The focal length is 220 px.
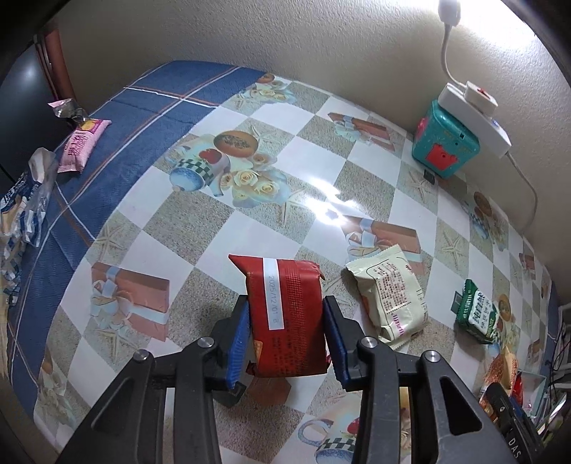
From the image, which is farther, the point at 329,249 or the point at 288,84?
the point at 288,84

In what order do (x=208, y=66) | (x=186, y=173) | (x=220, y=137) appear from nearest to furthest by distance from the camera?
(x=186, y=173) < (x=220, y=137) < (x=208, y=66)

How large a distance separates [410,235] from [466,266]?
0.322 ft

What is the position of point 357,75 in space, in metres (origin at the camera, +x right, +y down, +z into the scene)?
(0.111, -0.259, 0.247)

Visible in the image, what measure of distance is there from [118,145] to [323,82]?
1.063 feet

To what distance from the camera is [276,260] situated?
0.12 m

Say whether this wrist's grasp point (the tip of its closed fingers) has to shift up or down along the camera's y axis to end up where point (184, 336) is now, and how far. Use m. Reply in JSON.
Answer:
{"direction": "down", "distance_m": 0.035}

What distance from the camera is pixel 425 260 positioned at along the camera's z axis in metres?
0.20

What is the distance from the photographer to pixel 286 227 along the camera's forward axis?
0.19m

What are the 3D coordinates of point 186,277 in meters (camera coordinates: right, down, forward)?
(-0.079, 0.026, 0.162)

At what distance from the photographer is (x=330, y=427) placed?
0.420 feet

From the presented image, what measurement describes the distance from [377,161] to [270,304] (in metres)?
0.22

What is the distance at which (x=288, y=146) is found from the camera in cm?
22.7

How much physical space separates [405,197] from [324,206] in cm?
10.7

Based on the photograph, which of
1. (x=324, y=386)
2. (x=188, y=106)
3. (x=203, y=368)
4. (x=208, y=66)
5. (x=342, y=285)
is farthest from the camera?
(x=208, y=66)

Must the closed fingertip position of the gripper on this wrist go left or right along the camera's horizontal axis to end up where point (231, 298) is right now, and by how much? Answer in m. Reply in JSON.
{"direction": "left", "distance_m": 0.041}

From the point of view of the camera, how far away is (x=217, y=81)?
0.28 meters

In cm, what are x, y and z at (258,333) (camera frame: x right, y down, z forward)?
(-1.4, 4.6, 10.8)

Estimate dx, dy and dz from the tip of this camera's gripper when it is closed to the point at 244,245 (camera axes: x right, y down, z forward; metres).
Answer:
(-0.033, -0.034, 0.048)

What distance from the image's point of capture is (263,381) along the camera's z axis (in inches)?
5.51

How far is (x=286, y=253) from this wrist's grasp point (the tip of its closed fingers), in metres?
0.06

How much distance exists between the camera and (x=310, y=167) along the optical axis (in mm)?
219

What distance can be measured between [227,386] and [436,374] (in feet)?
0.24

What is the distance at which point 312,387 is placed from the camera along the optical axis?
0.465ft

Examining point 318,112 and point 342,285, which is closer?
point 342,285

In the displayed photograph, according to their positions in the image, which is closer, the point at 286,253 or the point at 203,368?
the point at 203,368

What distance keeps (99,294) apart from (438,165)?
1.402ft
